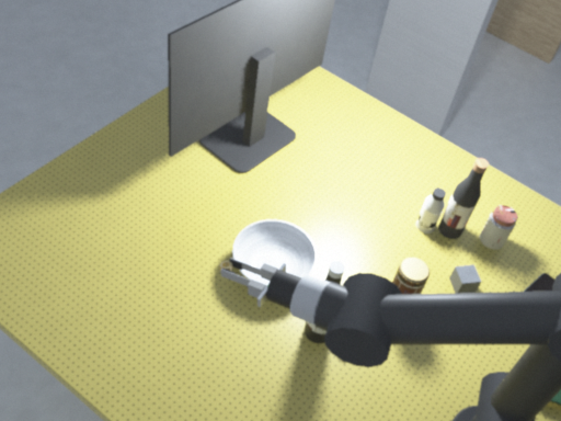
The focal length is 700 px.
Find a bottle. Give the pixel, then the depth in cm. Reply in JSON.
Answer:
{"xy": [431, 211], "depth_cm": 162.5}

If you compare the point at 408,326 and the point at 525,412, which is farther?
the point at 525,412

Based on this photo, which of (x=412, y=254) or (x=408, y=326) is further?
(x=412, y=254)

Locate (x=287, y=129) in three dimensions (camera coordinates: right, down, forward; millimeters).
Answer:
(19, -212, 1849)

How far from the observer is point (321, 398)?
4.500 feet

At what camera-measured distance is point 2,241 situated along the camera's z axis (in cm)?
152.7

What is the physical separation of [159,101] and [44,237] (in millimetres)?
519

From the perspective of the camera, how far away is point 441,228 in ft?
5.52

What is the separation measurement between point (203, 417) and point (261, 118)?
2.491 ft

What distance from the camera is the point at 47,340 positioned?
1.39 meters

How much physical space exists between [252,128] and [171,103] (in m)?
0.31

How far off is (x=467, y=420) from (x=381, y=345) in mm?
412

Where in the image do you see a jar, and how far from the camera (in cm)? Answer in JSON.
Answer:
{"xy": [499, 227], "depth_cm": 161.2}

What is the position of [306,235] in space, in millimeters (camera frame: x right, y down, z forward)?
(58, 55, 1566)

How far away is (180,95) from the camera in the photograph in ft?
4.87

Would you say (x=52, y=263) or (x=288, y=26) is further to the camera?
(x=288, y=26)

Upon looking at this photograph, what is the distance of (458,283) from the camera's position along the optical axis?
1556 mm

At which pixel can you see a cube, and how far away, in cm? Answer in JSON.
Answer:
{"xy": [465, 279], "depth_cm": 154.7}

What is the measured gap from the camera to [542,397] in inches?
43.56

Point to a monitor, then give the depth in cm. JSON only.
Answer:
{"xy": [248, 65], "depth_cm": 161.2}

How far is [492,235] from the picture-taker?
1.64 meters
